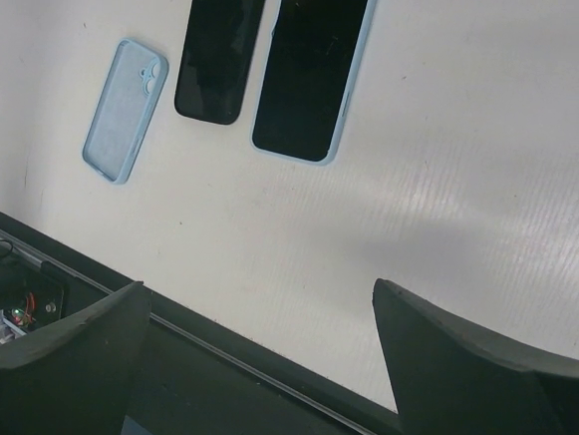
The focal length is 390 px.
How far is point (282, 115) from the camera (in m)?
0.336
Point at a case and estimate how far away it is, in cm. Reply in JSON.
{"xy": [124, 109], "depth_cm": 43.7}
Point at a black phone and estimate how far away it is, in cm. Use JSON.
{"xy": [220, 57], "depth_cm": 36.0}
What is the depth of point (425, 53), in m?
0.287
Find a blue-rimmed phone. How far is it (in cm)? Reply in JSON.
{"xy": [311, 77], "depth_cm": 32.0}
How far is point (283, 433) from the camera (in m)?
0.368
